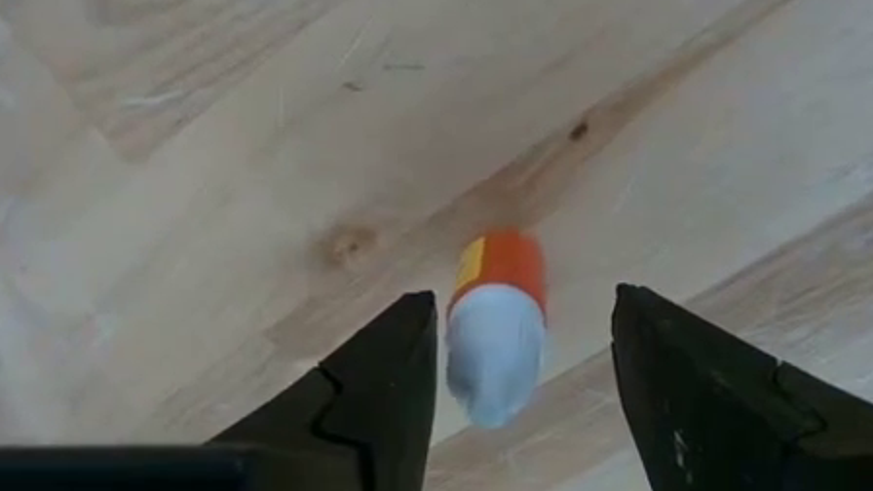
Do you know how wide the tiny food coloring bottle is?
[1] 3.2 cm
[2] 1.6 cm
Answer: [2] 1.6 cm
